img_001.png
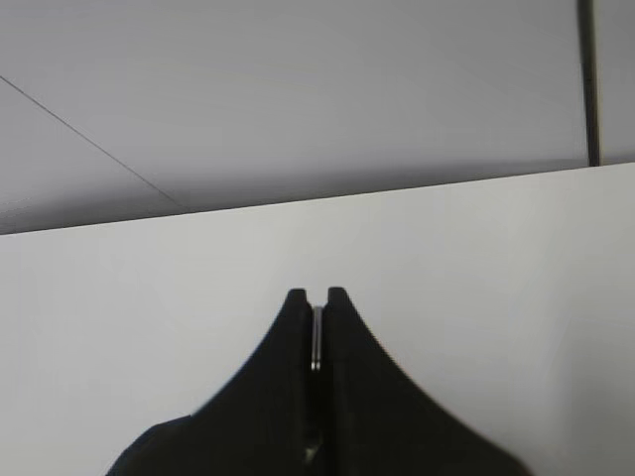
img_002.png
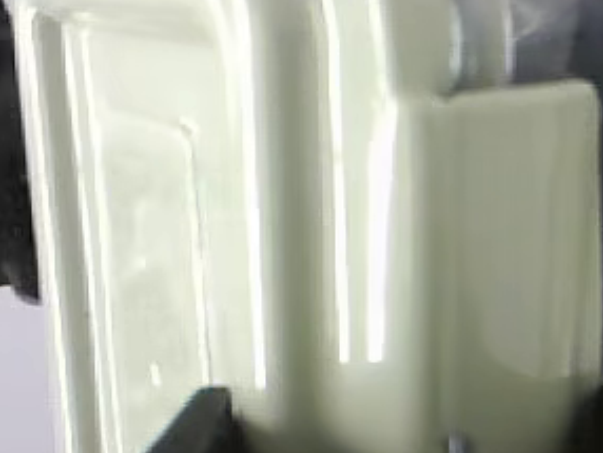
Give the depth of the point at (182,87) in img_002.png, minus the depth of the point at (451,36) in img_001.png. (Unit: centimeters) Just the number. -15.8
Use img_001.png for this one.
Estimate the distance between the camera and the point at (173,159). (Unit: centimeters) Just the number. 44.4
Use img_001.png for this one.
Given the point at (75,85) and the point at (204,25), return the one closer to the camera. point at (204,25)
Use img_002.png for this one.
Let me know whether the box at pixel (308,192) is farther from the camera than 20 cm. No
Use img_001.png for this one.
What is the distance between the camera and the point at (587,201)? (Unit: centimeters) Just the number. 29.8
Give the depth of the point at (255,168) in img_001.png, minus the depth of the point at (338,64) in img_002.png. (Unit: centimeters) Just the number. 33.7
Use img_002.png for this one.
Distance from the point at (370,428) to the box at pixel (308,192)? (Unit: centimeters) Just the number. 2.3
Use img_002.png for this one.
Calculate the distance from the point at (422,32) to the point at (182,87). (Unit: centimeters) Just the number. 3.4
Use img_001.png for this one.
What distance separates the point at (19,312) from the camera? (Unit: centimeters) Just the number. 49.5
